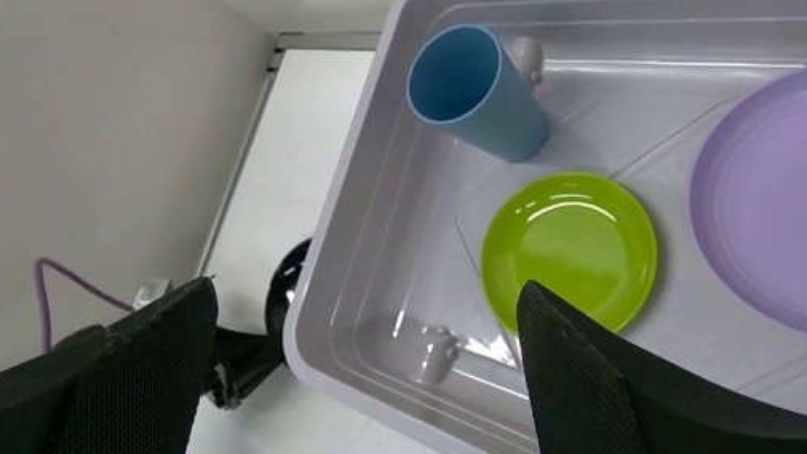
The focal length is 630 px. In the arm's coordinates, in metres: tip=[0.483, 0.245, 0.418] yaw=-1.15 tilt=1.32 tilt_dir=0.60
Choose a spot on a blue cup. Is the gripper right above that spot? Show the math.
Blue cup: at (494, 104)
Where the gripper would land: (701, 412)
Error right in the picture ≈ -0.088 m
Error up in the picture ≈ 0.224 m
Picture right, in the arm's axes = (cos(yaw), sin(yaw)) = (cos(-1.15), sin(-1.15)) = (0.408, -0.913)
Picture up, in the arm's axes = (-sin(yaw), cos(yaw)) = (0.913, 0.408)
Move = error right × picture right + error up × picture up = -0.088 × (0.408, -0.913) + 0.224 × (0.913, 0.408) = (0.169, 0.172) m
Target = tip + move = (0.483, 0.245) + (0.169, 0.172) = (0.652, 0.417) m
Length of the move = √(0.169² + 0.172²) = 0.241 m
Lined up (within 0.02 m)? 0.241 ≥ 0.02, so no
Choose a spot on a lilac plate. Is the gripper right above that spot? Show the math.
Lilac plate: at (788, 176)
Where the gripper would land: (701, 412)
Error right in the picture ≈ 0.087 m
Error up in the picture ≈ 0.156 m
Picture right, in the arm's axes = (cos(yaw), sin(yaw)) = (cos(-1.15), sin(-1.15)) = (0.408, -0.913)
Picture up, in the arm's axes = (-sin(yaw), cos(yaw)) = (0.913, 0.408)
Move = error right × picture right + error up × picture up = 0.087 × (0.408, -0.913) + 0.156 × (0.913, 0.408) = (0.178, -0.016) m
Target = tip + move = (0.483, 0.245) + (0.178, -0.016) = (0.661, 0.229) m
Length of the move = √(0.178² + (-0.016)²) = 0.179 m
Lined up (within 0.02 m)? 0.179 ≥ 0.02, so no
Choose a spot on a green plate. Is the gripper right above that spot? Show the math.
Green plate: at (576, 232)
Where the gripper would land: (701, 412)
Error right in the picture ≈ -0.072 m
Error up in the picture ≈ 0.150 m
Picture right, in the arm's axes = (cos(yaw), sin(yaw)) = (cos(-1.15), sin(-1.15)) = (0.408, -0.913)
Picture up, in the arm's axes = (-sin(yaw), cos(yaw)) = (0.913, 0.408)
Move = error right × picture right + error up × picture up = -0.072 × (0.408, -0.913) + 0.150 × (0.913, 0.408) = (0.108, 0.127) m
Target = tip + move = (0.483, 0.245) + (0.108, 0.127) = (0.591, 0.372) m
Length of the move = √(0.108² + 0.127²) = 0.167 m
Lined up (within 0.02 m)? 0.167 ≥ 0.02, so no
